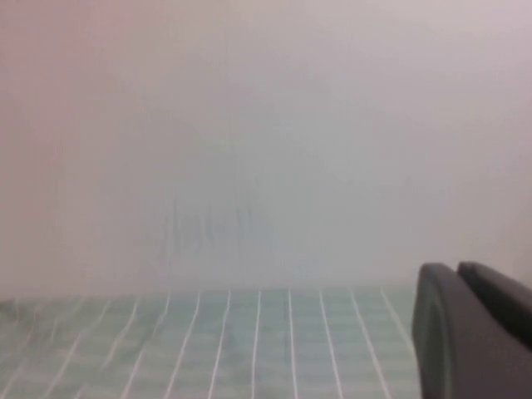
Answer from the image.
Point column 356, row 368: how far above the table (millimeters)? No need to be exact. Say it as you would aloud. Zero millimetres.
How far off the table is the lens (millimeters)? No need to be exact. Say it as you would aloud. Three hundred sixteen millimetres.
